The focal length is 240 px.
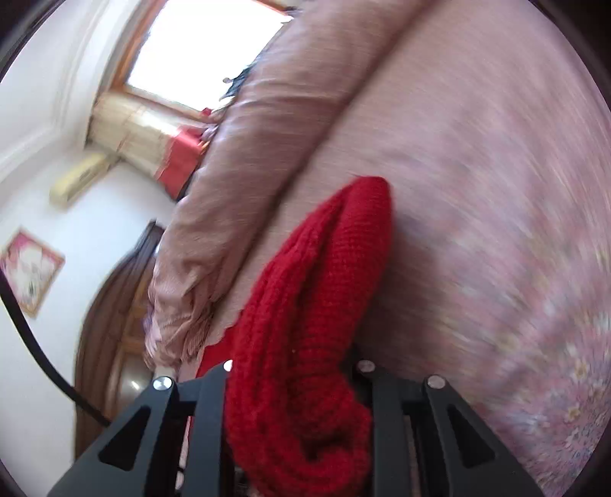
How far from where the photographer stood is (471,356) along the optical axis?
0.086 m

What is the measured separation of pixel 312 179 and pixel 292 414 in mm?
322

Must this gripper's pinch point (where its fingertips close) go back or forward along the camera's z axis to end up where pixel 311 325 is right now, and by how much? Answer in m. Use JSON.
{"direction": "back", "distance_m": 0.046}

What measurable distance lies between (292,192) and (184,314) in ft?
1.372

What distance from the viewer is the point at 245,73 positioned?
1577 mm

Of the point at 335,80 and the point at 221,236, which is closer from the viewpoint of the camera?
the point at 335,80

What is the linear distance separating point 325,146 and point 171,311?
1.845 ft

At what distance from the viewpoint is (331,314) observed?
86mm

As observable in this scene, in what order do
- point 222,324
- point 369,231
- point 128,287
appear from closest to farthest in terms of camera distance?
point 369,231
point 222,324
point 128,287

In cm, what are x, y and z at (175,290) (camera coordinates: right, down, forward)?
(-28.9, 7.2, 50.8)

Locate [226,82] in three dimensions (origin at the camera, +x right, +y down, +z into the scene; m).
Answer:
(-0.656, -1.704, 1.675)

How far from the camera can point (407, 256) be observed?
149 mm

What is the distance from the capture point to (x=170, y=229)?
0.456 m

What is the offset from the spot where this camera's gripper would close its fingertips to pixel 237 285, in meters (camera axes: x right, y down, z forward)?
(-0.120, 0.015, 0.343)

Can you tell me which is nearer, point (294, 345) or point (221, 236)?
point (294, 345)

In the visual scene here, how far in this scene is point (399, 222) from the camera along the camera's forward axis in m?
0.165

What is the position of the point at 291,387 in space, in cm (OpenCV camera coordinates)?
(-0.1, 4.2, 7.1)

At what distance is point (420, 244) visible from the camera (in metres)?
0.142

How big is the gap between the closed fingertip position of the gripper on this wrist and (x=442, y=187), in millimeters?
136

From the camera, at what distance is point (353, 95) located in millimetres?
308

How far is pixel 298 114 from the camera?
12.43 inches

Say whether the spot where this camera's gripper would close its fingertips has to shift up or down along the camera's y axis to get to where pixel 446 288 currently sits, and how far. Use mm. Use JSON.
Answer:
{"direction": "up", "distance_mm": 21}

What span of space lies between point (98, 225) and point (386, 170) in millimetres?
2236

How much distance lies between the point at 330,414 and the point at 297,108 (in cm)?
37.9

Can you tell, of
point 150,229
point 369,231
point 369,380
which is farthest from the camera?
point 150,229

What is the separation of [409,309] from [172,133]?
8.075ft

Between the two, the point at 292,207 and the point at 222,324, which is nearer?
the point at 292,207
